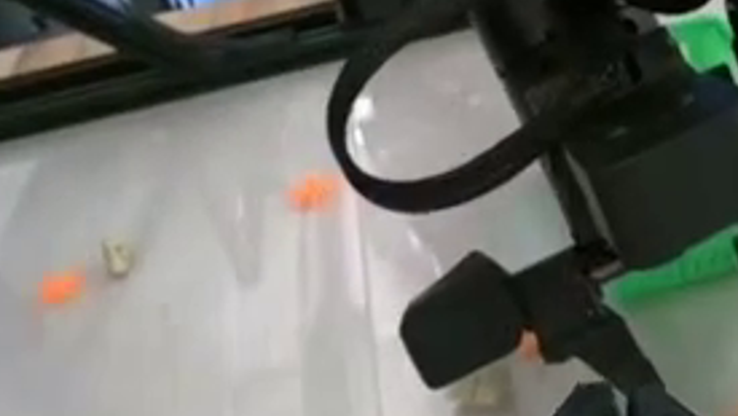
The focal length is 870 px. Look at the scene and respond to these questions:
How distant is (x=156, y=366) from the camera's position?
0.42 m

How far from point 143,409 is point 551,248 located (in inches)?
7.72

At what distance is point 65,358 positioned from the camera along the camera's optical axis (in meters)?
0.45

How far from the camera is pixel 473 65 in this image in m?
0.59

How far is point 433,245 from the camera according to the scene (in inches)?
17.32

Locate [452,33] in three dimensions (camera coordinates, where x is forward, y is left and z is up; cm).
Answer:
(64.6, -6.3, 12.6)

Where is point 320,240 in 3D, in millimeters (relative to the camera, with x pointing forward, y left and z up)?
(471, 23, -17)

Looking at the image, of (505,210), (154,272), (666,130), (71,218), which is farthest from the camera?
(71,218)

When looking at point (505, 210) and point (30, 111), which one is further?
point (30, 111)

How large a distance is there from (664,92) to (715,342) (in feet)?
0.45

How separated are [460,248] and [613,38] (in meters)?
0.19

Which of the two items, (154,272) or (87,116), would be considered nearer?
(154,272)

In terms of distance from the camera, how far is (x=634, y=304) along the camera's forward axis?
14.38 inches

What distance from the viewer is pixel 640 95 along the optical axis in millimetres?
254

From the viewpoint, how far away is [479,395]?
0.34 meters

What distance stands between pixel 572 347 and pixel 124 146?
1.383 ft

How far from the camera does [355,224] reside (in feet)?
1.56

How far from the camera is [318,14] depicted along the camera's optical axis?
0.70 metres

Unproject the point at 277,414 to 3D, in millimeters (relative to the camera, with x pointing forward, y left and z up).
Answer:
(373, 37, -86)

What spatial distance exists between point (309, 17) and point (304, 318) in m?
0.34

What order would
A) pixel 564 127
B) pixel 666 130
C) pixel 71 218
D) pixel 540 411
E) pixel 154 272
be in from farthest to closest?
pixel 71 218
pixel 154 272
pixel 540 411
pixel 564 127
pixel 666 130

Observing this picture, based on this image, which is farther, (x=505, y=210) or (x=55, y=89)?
(x=55, y=89)

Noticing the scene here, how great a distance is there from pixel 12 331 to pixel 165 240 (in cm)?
8.7
